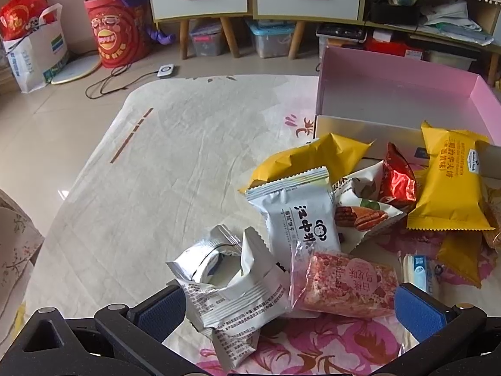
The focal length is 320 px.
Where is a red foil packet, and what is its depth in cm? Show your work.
Location: (399, 178)
Endpoints: (382, 174), (415, 177)
Size in the image = √((415 − 382)² + (177 − 174)²) = 33 px
Actual size ≈ 2.8 cm
Depth = focal length × actual size / size in the image = 320 × 2.8 / 33 = 27.2 cm
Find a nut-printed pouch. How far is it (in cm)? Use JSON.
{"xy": [360, 208], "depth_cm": 23.2}
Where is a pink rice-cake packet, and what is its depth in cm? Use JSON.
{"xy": [347, 286], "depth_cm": 20.0}
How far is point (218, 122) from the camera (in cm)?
37.2
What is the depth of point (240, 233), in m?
0.27
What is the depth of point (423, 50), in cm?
104.9
